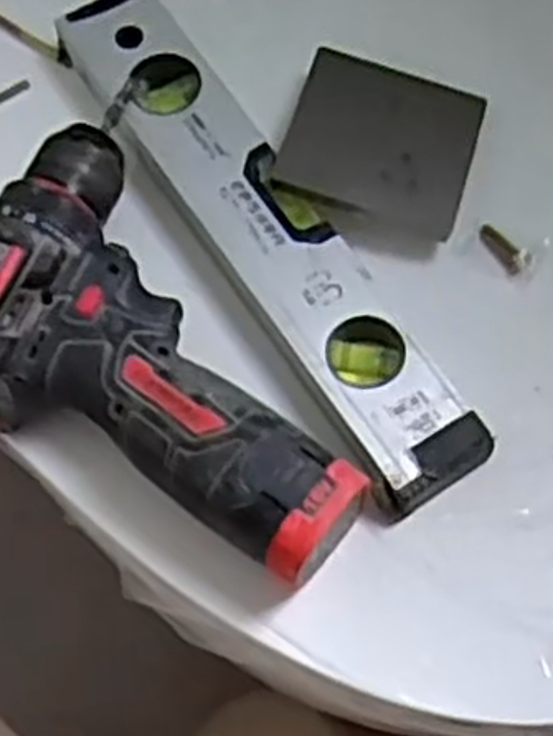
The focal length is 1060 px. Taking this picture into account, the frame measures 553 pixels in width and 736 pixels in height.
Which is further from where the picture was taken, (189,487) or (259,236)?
(259,236)

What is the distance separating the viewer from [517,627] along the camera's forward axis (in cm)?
43.0

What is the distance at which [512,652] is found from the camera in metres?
0.427

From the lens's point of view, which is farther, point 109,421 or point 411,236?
point 411,236

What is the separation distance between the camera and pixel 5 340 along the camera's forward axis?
17.14 inches

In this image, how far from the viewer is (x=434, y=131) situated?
0.510 m

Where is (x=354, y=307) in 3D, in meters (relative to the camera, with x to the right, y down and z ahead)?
(0.034, -0.025, 0.472)

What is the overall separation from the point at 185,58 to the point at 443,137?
0.127m

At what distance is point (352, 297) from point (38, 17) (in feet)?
0.748

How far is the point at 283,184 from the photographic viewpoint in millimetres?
502

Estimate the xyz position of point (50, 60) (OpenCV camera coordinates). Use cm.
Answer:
(-11.0, -14.8, 56.0)

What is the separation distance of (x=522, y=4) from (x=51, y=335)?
0.295m

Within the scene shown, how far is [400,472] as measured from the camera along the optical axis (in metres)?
0.438

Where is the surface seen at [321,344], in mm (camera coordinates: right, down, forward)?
(19, -9, 461)

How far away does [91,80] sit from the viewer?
53.9 cm

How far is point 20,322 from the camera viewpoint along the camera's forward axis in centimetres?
44.2

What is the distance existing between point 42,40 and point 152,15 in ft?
0.203

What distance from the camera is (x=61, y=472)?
470 millimetres

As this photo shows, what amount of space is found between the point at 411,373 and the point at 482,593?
9.9 centimetres

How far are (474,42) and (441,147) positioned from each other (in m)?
0.081

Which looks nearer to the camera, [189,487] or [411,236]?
[189,487]
